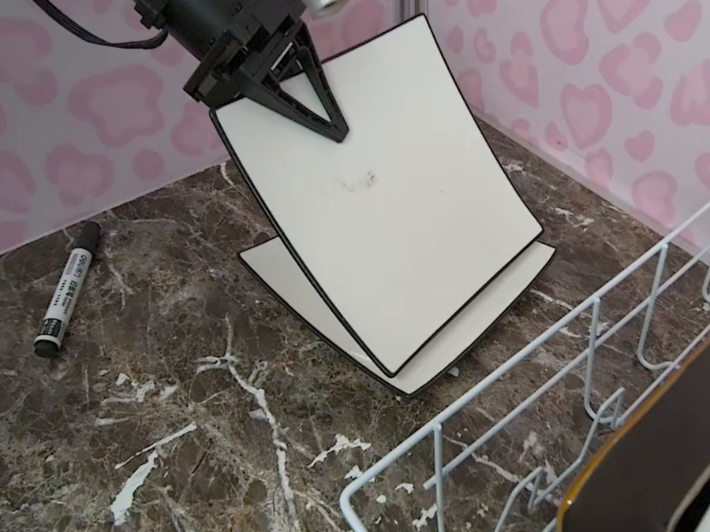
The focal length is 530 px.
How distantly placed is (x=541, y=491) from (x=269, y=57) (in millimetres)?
342

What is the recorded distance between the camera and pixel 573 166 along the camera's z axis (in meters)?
0.62

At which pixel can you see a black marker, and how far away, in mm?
(67, 290), 516 mm

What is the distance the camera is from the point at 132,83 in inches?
24.98

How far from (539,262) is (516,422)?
6.33 inches

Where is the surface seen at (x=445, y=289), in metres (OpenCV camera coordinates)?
(0.080, 0.020, 0.448)

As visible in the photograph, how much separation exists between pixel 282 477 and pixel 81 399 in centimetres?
17.1

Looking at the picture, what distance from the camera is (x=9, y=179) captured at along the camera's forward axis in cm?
61.8

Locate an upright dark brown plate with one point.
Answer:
(708, 425)

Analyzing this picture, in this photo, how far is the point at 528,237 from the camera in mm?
495

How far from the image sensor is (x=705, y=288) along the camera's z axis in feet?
1.51

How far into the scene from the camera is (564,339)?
445 mm

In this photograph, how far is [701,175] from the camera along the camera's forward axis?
497 millimetres

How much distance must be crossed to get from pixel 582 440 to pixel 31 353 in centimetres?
44.5

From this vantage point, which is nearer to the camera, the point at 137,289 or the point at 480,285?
the point at 480,285

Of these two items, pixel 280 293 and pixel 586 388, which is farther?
pixel 280 293

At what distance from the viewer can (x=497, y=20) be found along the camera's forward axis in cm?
65.4

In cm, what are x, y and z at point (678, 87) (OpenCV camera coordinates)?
(32.4, -17.0, 48.6)

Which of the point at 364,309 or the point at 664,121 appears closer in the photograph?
the point at 364,309
